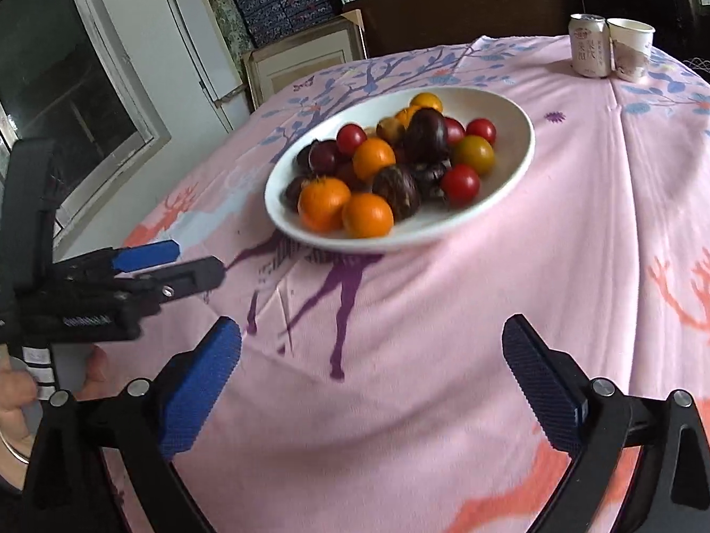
Q: Hey, how wide's the dark fruit @ (395, 184)? Answer in a sentence.
A: To grasp the dark fruit @ (395, 184), the gripper must open about 2.6 centimetres.
Q: How long does the dark fruit @ (395, 184) measure from end to end? Answer in a sentence.
A: In the real world, the longest dimension of the dark fruit @ (395, 184) is about 4.0 centimetres.
Q: How far off is the pink deer-print cloth @ (371, 419) from whoever took this picture? Answer in a sentence.
A: The pink deer-print cloth @ (371, 419) sits 15.5 centimetres from the camera.
Q: Depth reading at the drink can @ (587, 31)? Answer in a sentence.
A: From the lens, the drink can @ (587, 31) is about 31.8 centimetres away.
Q: In this picture, how far from the camera is the dark fruit @ (395, 184)? Answer in a sentence.
A: The dark fruit @ (395, 184) is at a depth of 23.5 centimetres.
